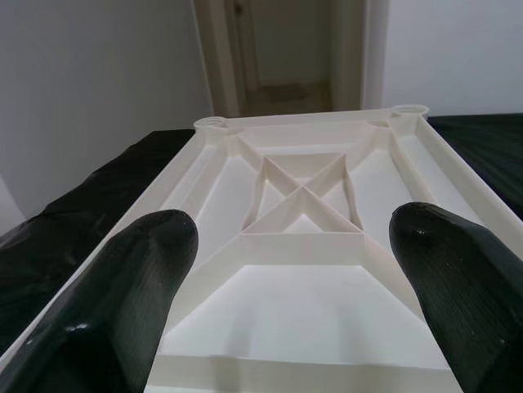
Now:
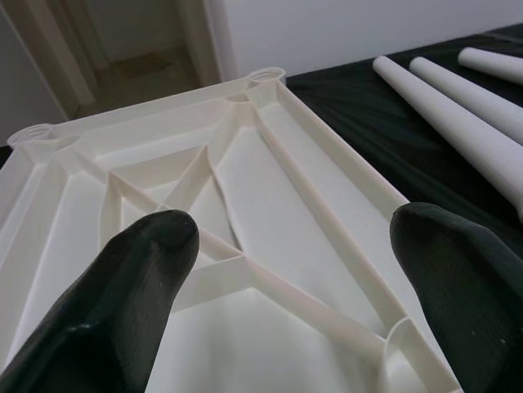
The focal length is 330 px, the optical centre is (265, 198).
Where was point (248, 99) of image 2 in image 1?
[388, 126]
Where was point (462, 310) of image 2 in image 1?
on the gripper
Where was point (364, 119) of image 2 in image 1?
[502, 163]
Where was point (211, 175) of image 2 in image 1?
[342, 179]
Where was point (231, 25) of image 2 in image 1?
[386, 63]
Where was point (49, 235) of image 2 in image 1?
[212, 191]
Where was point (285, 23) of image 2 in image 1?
[439, 67]
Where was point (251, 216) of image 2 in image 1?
[372, 216]
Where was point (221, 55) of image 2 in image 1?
[369, 88]
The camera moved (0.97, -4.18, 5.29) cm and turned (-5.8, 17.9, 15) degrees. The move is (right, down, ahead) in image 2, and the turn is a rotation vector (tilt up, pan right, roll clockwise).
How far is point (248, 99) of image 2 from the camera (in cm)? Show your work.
Same point in image 1: (388, 126)
Lens distortion: small
Corrected for the turn = (388, 126) rotated by (5.8, -17.9, -15) degrees = (257, 79)
Parallax in y = 79 − 99 = -20 px
Pixels from centre = 79 − 198 = -119 px
Depth = (focal length × move down − pixels from centre × move ahead) ÷ parallax = (330 × (-4.18) − (-119) × 5.29) ÷ (-20) = (-1379.4 − (-629.51)) ÷ (-20) = -749.89 ÷ (-20) = 37.5 cm
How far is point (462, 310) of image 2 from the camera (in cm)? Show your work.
Same point in image 1: it moves with the camera, so can't triangulate
Estimated depth ≈ 6.9 cm
